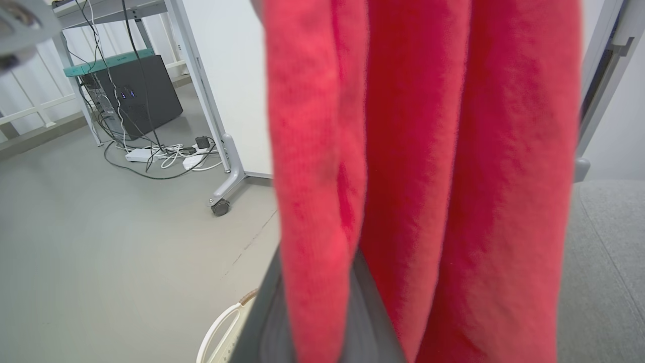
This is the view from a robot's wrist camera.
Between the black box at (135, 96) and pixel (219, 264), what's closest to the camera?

pixel (219, 264)

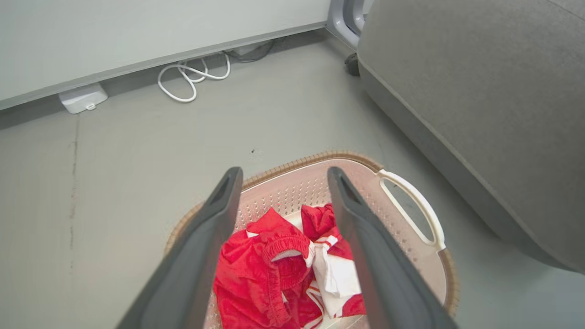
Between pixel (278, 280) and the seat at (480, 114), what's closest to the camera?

pixel (278, 280)

